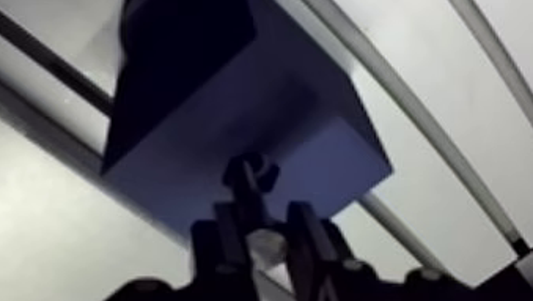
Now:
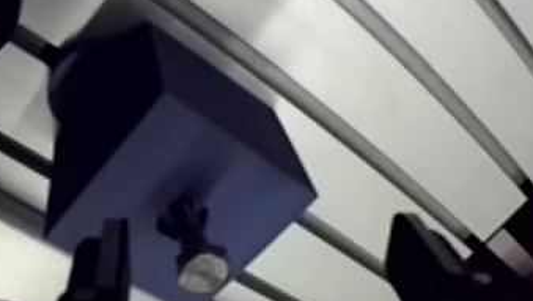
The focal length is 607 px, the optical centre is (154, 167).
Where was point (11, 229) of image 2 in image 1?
[62, 165]
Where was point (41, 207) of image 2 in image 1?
[97, 145]
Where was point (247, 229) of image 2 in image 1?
[312, 199]
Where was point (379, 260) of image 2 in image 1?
[430, 253]
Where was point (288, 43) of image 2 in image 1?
[376, 10]
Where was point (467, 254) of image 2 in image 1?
[513, 258]
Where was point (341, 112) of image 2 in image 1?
[419, 92]
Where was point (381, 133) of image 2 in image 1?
[453, 119]
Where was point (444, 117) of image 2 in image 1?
[516, 114]
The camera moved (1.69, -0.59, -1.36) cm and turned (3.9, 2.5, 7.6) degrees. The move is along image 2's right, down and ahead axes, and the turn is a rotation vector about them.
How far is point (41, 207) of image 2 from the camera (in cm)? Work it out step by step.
Match in image 1: (97, 145)
Lens distortion: small
With the camera's turn undone = (97, 145) rotated by (-3.9, -2.5, -7.6) degrees = (71, 196)
Shift in x = 71 - 41 = 30 px
Pixels from centre = 71 - 154 = -83 px
Depth = (focal length * move right - pixels from centre * move ahead) / shift = (607 * 1.69 - (-83) * (-1.36)) / 30 = (1025.83 - 112.88) / 30 = 912.95 / 30 = 30.4 cm
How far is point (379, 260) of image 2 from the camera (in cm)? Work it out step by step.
Match in image 1: (430, 253)
Lens distortion: too large to triangulate
Depth ~ 35.2 cm
